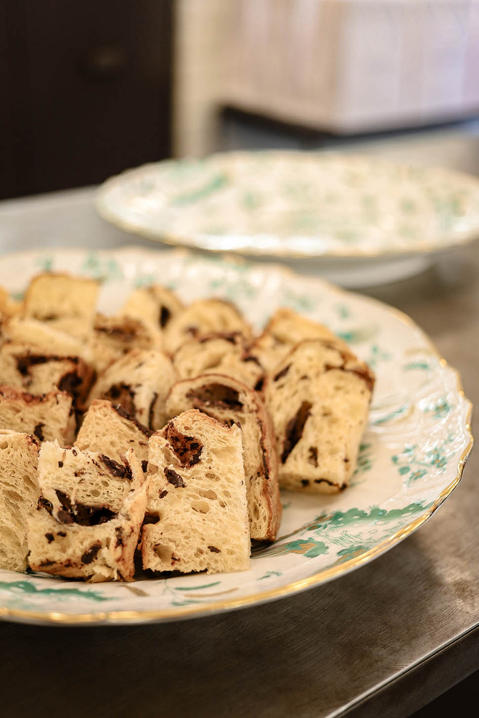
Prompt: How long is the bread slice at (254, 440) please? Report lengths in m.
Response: about 0.066 m

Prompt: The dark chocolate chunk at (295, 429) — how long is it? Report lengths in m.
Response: about 0.028 m

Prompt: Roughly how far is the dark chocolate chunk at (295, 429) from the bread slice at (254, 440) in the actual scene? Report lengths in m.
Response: about 0.036 m

